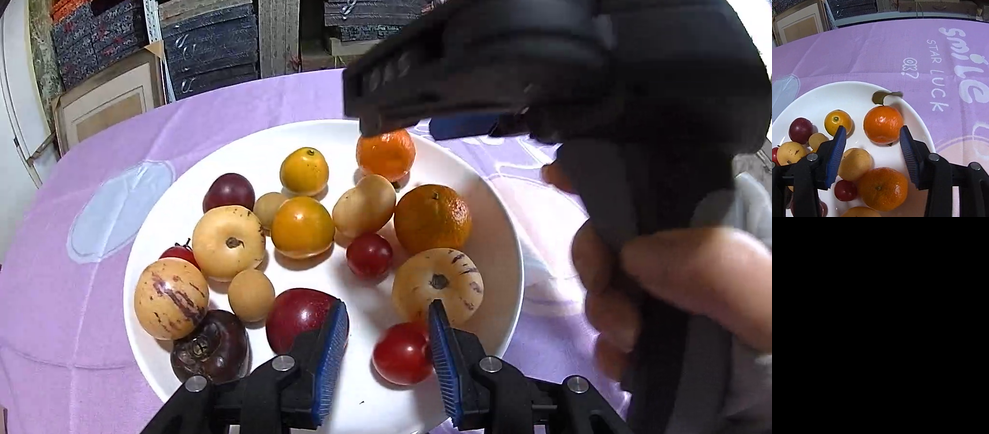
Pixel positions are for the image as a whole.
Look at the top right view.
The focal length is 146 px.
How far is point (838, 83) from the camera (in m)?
0.222
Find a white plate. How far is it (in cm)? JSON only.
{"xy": [832, 99], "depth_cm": 22.6}
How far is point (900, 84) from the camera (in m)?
0.245
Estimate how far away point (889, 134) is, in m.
0.154
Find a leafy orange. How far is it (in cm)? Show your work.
Pixel: (883, 125)
Endpoints: (882, 144), (884, 105)
Span in the image = √((884 − 882)² + (144 − 105)²) = 39 px
Actual span ≈ 4.5 cm
Distance from the camera = focal length × actual span ÷ span in the image = 146 × 4.5 ÷ 39 = 16.8 cm
